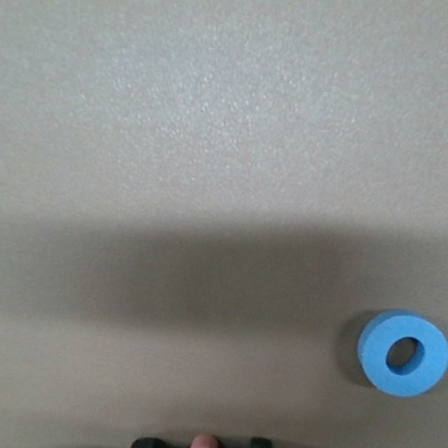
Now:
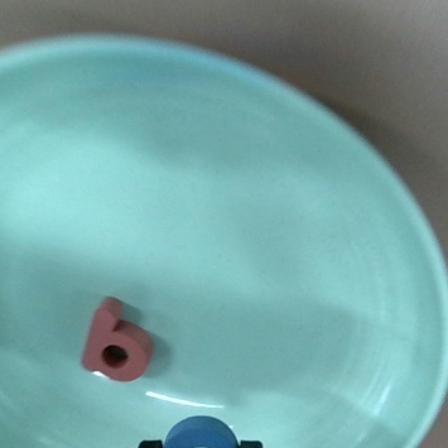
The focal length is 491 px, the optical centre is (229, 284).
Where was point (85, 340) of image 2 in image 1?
out of view
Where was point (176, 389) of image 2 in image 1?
out of view
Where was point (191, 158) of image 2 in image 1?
out of view
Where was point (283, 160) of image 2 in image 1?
out of view
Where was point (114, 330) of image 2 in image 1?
out of view
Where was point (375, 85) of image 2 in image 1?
out of view
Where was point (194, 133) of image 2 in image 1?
out of view
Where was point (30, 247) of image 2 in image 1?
out of view
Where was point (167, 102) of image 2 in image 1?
out of view
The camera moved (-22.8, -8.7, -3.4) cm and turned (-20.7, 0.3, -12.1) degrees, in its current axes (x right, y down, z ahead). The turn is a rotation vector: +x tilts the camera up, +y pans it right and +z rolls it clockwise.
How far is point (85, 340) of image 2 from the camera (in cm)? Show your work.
Match in image 1: out of view, so can't triangulate
Estimated depth ≈ 19.2 cm
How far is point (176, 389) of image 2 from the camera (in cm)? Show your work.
Match in image 1: out of view, so can't triangulate
Estimated depth ≈ 20.0 cm
